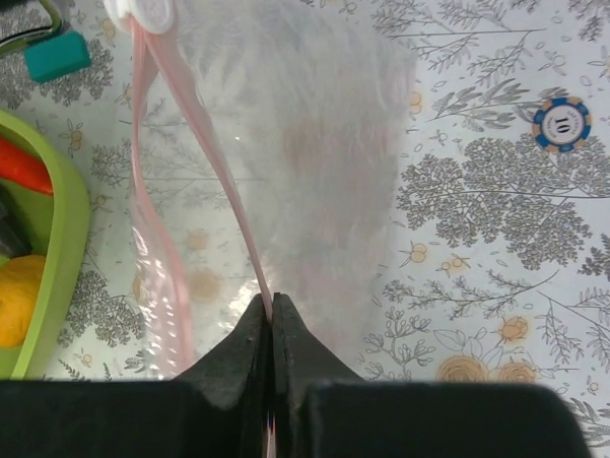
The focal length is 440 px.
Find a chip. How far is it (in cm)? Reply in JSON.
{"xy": [561, 119], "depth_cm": 32.0}
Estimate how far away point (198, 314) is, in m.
0.370
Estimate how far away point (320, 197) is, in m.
0.350
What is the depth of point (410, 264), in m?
0.345
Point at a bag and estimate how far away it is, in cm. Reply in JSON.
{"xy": [289, 81], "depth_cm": 34.6}
